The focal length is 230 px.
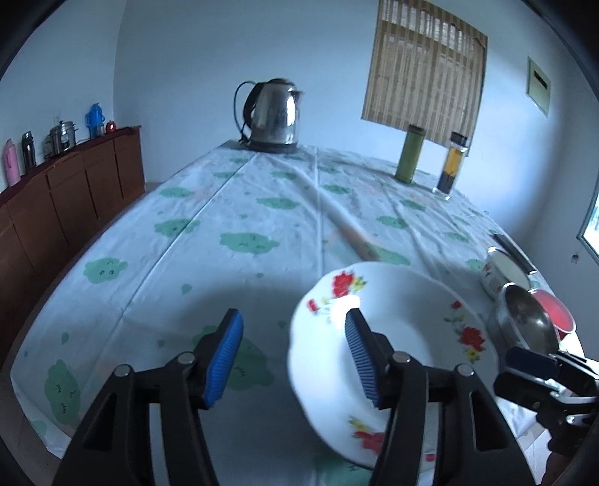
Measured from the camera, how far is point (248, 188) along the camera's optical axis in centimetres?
40.7

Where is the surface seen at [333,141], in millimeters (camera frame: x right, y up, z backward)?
(353, 989, -1774)

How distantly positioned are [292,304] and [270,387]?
8.3 centimetres

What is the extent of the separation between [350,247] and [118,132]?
2297mm

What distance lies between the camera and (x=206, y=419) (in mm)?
116

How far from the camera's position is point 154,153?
189.5cm

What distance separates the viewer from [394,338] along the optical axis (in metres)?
0.18

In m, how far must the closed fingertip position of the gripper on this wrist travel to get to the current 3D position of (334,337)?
0.05

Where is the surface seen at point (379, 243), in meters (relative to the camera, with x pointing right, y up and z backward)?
(0.124, 0.017, -0.311)

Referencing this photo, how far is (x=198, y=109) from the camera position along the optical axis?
1634 mm

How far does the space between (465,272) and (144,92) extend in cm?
266.9

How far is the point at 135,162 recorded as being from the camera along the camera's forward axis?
5.969 ft

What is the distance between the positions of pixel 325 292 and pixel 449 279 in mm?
221

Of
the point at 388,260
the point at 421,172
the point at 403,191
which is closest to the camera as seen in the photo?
the point at 388,260

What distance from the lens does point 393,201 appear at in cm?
46.1

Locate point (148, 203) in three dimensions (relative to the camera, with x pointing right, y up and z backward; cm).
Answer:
(-24.8, 9.0, -32.9)

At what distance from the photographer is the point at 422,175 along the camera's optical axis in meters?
0.78

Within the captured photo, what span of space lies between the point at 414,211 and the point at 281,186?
287 mm

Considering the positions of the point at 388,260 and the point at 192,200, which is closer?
the point at 388,260

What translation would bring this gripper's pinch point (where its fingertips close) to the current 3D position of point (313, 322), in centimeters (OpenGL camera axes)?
(1.5, -1.1, -2.2)

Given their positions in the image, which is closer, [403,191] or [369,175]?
[403,191]

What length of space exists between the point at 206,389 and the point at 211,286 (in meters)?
0.16

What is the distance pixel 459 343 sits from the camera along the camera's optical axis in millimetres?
152

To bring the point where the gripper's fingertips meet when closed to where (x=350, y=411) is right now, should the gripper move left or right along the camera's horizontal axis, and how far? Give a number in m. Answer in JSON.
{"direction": "right", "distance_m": 0.036}

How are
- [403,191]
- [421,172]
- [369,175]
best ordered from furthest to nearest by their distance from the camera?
1. [421,172]
2. [369,175]
3. [403,191]

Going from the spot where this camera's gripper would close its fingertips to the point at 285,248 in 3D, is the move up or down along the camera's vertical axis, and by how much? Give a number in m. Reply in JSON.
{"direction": "up", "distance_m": 0.043}

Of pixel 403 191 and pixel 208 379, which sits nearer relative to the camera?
pixel 208 379
